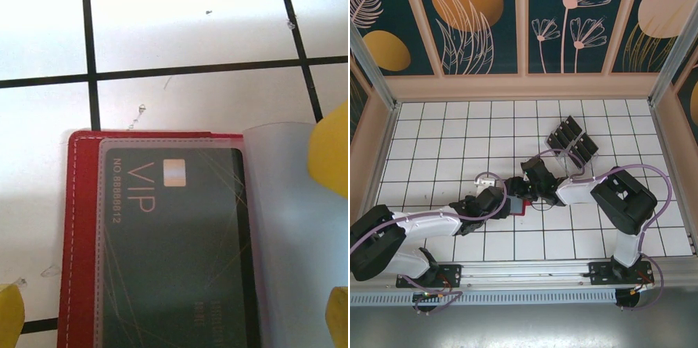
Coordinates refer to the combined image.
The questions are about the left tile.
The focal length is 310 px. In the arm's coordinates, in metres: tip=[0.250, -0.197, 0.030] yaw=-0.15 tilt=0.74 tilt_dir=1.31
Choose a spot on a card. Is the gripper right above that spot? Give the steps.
Card: pixel (172, 266)
Going straight down, the gripper lands at: (170, 297)
Error right in the picture ≈ 0.001 m
Error up in the picture ≈ 0.011 m
Picture right, in the arm's axes = (cos(yaw), sin(yaw)) = (cos(-0.15), sin(-0.15)) = (0.989, -0.149)
Picture up, in the arm's axes = (-sin(yaw), cos(yaw)) = (0.149, 0.989)
Move = error right * picture right + error up * picture up = 0.001 * (0.989, -0.149) + 0.011 * (0.149, 0.989) = (0.003, 0.011) m
New position = tip + move = (0.250, -0.197) + (0.003, 0.011) = (0.253, -0.186) m
Distance to move = sqrt(0.003^2 + 0.011^2) = 0.011 m
Lined up (within 0.02 m)? 0.011 < 0.02, so yes
